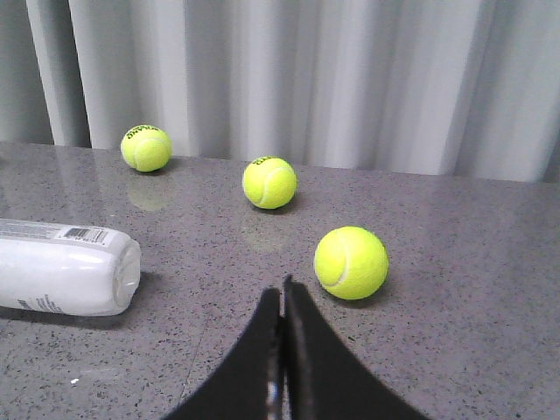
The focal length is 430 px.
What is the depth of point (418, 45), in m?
0.612
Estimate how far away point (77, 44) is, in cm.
63.3
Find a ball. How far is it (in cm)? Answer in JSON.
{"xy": [350, 263], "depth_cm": 36.7}
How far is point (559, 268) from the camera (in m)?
0.462
